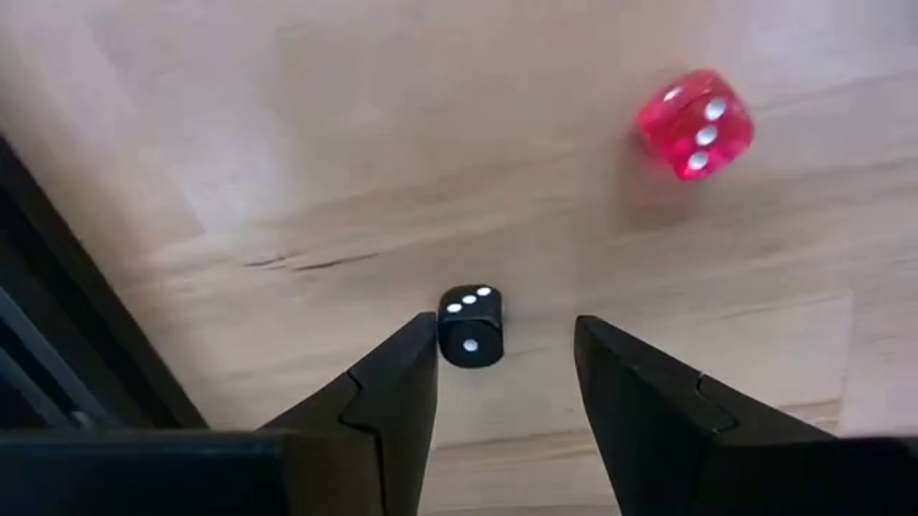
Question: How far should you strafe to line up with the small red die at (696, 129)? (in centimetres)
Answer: Something like 2.8 centimetres right.

